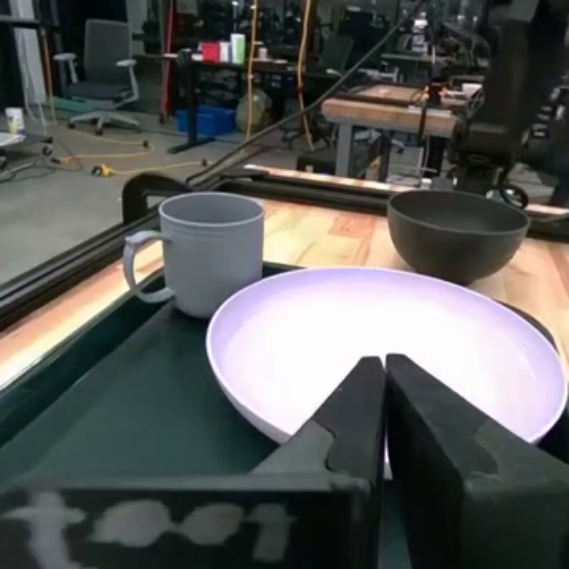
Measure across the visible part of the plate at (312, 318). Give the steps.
Real size ≈ 25.1 cm
Edge pixels: (209, 354), (557, 354)
Apparent size = 557 - 209 = 348 px
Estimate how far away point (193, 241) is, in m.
0.401
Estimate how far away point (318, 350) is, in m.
0.413
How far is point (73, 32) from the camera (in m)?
4.392
